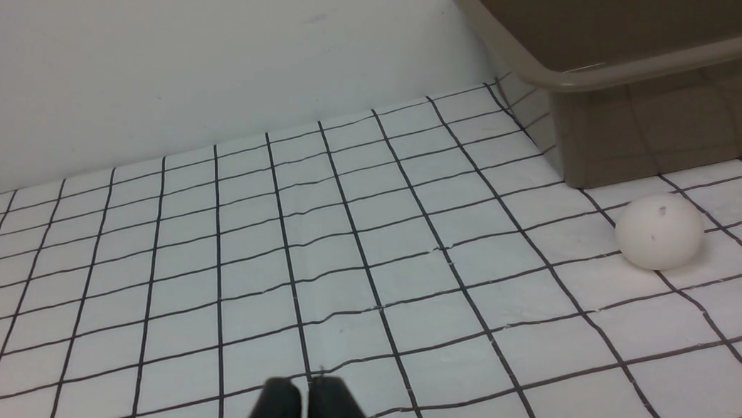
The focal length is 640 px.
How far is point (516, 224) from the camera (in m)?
0.407
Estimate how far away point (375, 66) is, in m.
0.564
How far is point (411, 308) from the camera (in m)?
0.368
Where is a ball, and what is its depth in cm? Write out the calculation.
Pixel: (658, 225)
Endpoints: (659, 194), (659, 269)
Size in the image = 269 − 194 = 75 px
Real size ≈ 3.9 cm
Distance = focal length × real size / size in the image = 640 × 3.9 / 75 = 33.3 cm
